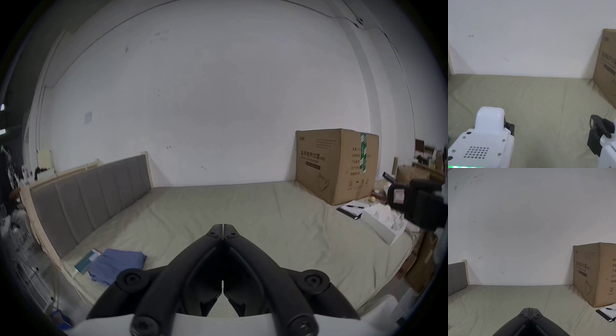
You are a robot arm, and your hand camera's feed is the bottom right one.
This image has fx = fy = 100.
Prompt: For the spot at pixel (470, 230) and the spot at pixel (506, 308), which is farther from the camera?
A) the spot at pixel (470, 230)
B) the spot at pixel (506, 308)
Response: A

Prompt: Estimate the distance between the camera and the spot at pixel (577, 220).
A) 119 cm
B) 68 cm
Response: A

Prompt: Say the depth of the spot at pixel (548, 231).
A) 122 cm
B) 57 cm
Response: A

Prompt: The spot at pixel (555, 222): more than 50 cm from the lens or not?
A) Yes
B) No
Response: A

